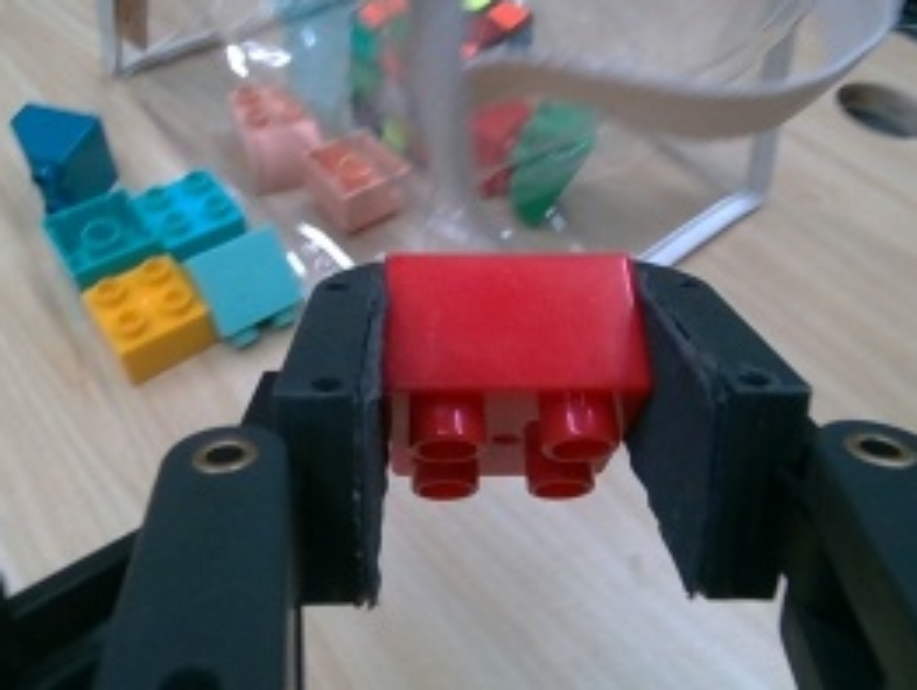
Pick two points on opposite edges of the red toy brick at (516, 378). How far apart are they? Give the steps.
Actual size ≈ 2.7 cm
Opposite edges: (516, 257), (516, 474)
Size in pixels = 474 − 257 = 217 px
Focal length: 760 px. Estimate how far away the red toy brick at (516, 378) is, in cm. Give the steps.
Distance from the camera = focal length × actual size / size in pixels = 760 × 2.7 / 217 = 9.5 cm
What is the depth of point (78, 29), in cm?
39.1
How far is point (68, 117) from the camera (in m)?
0.295
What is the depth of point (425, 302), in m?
0.089
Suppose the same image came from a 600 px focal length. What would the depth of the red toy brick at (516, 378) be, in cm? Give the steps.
Distance from the camera = focal length × actual size / size in pixels = 600 × 2.7 / 217 = 7.5 cm
